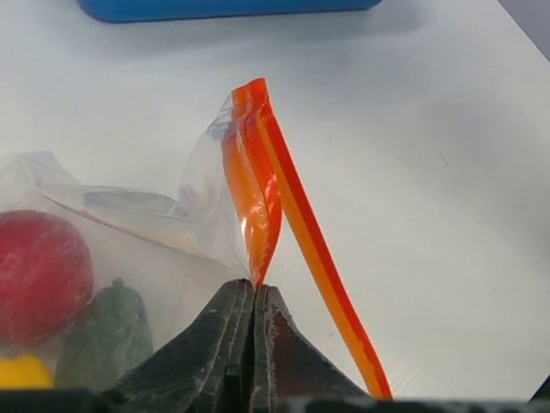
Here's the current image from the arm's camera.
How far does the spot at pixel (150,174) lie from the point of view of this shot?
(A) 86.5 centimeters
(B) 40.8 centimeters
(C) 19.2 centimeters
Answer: B
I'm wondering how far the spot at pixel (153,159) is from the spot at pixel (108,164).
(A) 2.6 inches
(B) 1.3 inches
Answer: B
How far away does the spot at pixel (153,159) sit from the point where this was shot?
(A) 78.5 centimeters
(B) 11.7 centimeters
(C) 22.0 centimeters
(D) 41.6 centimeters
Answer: D
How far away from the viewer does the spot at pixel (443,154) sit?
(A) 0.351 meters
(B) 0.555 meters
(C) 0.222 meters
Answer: B
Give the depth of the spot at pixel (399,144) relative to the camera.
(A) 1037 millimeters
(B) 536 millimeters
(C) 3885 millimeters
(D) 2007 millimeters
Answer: B
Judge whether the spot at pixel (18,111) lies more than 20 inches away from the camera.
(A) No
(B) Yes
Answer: A
